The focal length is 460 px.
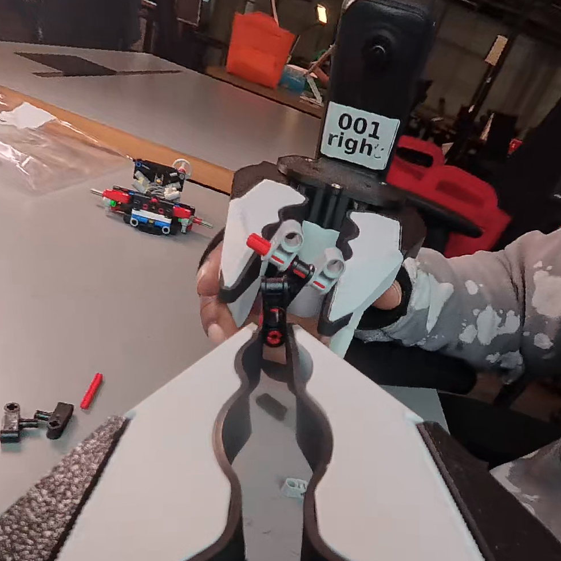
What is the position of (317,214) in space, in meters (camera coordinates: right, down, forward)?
(0.019, -0.030, 0.254)

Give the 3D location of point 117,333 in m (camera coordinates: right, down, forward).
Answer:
(-0.117, 0.042, 0.329)

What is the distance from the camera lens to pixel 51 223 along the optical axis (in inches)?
17.82

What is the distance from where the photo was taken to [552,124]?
125.7 centimetres

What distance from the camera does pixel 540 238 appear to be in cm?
41.9

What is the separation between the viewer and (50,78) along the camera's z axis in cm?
85.0

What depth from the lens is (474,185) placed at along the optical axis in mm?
1046

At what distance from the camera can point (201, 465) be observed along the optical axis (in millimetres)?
79

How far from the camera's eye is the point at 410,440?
86 mm

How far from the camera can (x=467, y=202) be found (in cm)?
107.0

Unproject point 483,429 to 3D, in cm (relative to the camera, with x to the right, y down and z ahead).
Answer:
(21.6, 16.2, 46.7)

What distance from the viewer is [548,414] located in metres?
1.77
